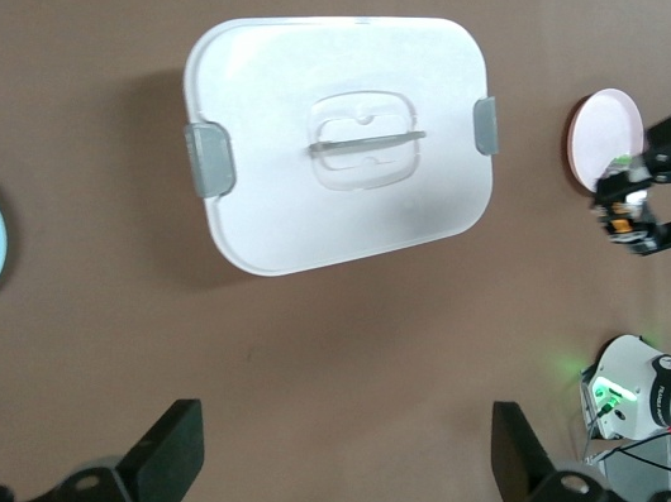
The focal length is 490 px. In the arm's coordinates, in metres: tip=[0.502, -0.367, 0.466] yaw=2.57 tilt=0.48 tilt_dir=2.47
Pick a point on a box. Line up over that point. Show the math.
Box: pixel (336, 142)
Going straight down, the gripper lands at: (187, 252)
Offset right in the picture ~ 0.126 m
Offset up in the picture ~ 0.118 m
Picture right, in the arm's axes = (cos(yaw), sin(yaw)) = (cos(2.57), sin(2.57)) = (-0.841, 0.541)
Picture up, in the arm's axes = (-sin(yaw), cos(yaw)) = (-0.541, -0.841)
Move = offset right * picture right + offset up * picture up = 0.126 * (-0.841, 0.541) + 0.118 * (-0.541, -0.841) = (-0.170, -0.031) m
Goal = tip + move = (0.502, -0.367) + (-0.170, -0.031) = (0.332, -0.398) m
Length of the move = sqrt((-0.170)**2 + (-0.031)**2) = 0.173 m
Already lined up (within 0.02 m)? 0.173 >= 0.02, so no
